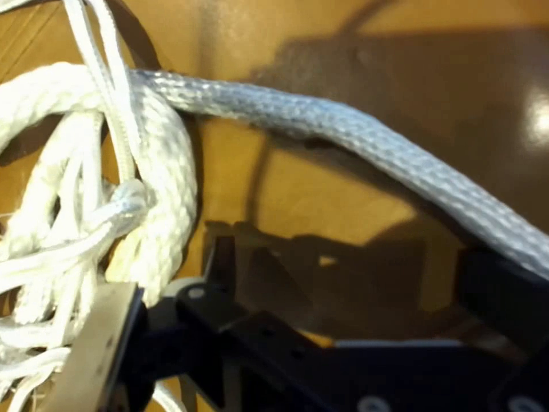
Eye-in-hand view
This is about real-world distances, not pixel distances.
I want to know how far the spot at pixel (419, 40) is from the spot at pixel (405, 195).
Around 55 mm
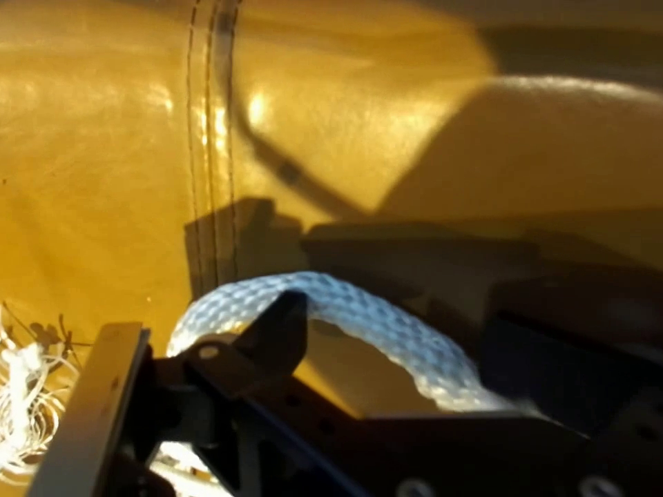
I want to know how far the spot at pixel (15, 137) is from the spot at pixel (477, 143).
Around 139 mm
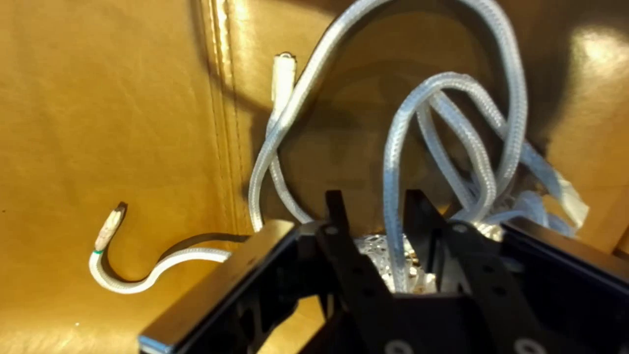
I want to know how far the tan leather chair at (123, 123) is from the shiny crinkled material at (378, 246).
Around 151 mm
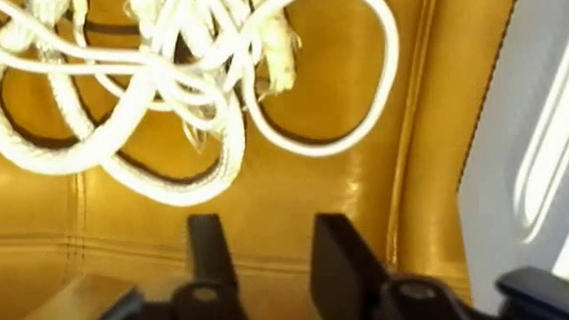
I want to know how far the spot at pixel (522, 249) is from the spot at pixel (360, 153).
Around 148 mm
